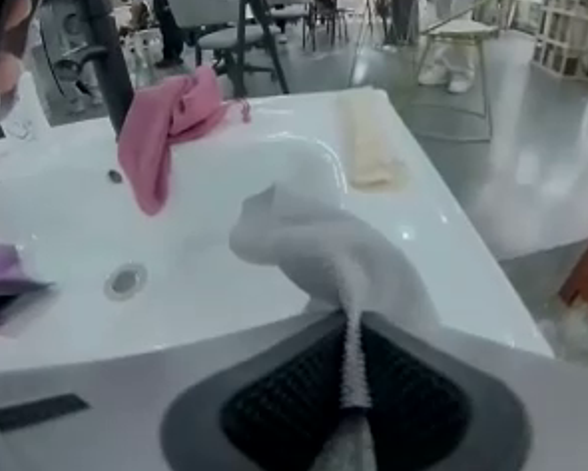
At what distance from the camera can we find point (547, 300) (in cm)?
84.6

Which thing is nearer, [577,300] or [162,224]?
[162,224]

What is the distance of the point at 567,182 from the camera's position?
2.748ft

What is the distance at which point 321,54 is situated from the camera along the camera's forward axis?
8.435 feet

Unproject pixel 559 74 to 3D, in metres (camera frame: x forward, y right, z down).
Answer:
(1.712, 2.279, -1.314)

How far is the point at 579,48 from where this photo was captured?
1.48 m

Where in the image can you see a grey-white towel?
(315, 234)

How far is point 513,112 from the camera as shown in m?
1.31

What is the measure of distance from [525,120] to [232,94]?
1.80 m

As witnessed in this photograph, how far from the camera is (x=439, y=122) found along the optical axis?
4.276 feet

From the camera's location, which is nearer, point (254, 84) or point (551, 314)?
point (551, 314)

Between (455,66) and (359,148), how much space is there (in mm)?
1864

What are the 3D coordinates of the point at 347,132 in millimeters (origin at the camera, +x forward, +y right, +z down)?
(303, 55, -108)

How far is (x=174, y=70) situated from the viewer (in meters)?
2.60

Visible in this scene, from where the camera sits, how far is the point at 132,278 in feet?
1.16

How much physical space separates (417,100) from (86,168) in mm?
1677

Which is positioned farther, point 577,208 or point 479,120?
point 479,120

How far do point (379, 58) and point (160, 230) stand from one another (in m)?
2.68
